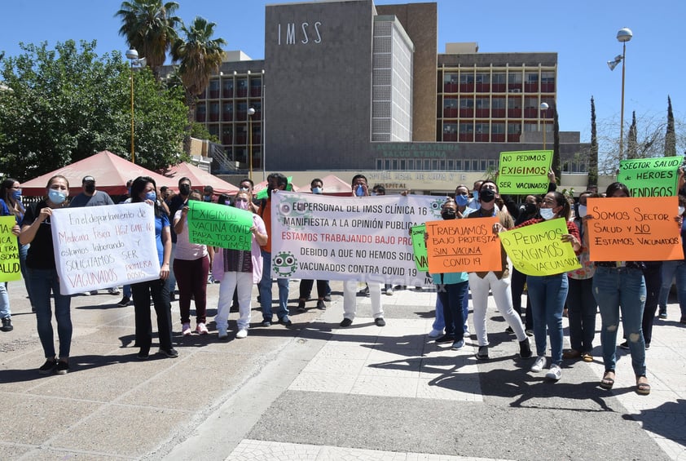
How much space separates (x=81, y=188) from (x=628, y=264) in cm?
1313

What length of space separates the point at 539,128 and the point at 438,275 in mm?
70815

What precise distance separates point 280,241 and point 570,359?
395 cm

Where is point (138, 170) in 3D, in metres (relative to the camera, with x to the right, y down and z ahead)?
(-5.45, -1.60, 15.23)

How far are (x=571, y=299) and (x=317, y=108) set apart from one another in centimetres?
5739

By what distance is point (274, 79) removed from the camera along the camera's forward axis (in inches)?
2470

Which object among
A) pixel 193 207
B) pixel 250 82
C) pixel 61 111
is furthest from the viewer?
pixel 250 82

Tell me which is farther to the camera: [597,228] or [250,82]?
[250,82]

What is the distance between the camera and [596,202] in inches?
217

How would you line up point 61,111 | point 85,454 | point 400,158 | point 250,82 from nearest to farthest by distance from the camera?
point 85,454 < point 61,111 < point 400,158 < point 250,82

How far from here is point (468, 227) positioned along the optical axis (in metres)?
6.43

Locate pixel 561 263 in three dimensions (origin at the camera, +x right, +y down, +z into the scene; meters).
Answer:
(2.15, 0.32, 5.63)

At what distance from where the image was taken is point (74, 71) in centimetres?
2552

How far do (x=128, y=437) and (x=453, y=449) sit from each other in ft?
7.83

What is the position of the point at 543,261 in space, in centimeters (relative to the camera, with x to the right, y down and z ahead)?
(201, 31, 571)

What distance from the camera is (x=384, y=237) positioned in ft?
25.3

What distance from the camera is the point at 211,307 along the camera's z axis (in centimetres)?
971

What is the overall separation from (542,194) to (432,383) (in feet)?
20.7

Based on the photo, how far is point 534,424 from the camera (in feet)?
15.0

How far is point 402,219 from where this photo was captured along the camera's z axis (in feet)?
25.1

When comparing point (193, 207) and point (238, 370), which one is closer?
point (238, 370)

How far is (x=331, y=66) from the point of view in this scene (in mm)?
61531

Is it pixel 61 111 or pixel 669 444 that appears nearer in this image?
pixel 669 444
